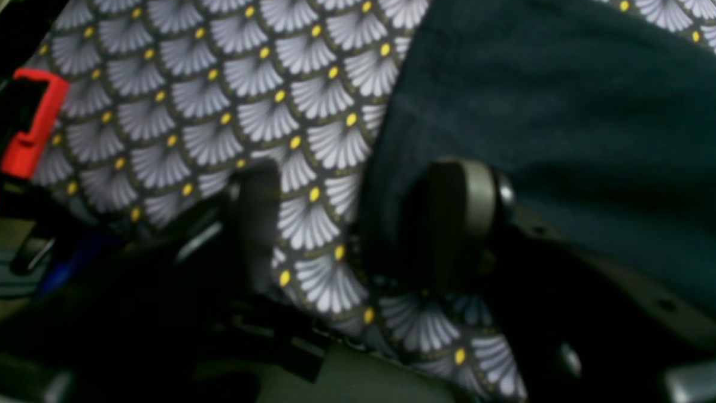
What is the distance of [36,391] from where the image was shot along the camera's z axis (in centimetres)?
4.1

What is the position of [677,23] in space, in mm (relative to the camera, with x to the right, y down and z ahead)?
(150, -83, 149)

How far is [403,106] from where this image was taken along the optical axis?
0.149 meters

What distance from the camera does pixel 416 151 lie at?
0.471 ft

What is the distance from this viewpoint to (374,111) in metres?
0.152

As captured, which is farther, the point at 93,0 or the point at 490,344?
the point at 93,0

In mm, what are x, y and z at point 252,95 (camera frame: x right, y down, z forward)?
(-52, -52, 160)

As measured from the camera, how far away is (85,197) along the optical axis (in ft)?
0.510

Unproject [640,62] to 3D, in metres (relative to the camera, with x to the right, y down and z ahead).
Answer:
(0.124, -0.061, 0.141)

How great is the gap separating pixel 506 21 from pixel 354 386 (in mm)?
774

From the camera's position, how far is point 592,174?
135mm

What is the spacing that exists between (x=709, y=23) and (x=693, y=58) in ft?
0.106

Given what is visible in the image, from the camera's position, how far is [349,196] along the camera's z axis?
0.146 meters

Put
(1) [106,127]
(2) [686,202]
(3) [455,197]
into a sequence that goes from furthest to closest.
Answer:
(1) [106,127] → (2) [686,202] → (3) [455,197]

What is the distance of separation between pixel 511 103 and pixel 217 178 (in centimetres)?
14.0

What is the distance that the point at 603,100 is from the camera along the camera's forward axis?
0.140 m

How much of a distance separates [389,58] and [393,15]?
2.4 centimetres

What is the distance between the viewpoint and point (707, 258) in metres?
0.121

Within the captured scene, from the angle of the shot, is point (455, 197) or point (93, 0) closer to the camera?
point (455, 197)

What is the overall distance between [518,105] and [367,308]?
4.40 inches

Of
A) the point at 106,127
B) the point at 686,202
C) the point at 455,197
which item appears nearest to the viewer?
the point at 455,197

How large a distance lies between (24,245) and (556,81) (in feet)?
0.967
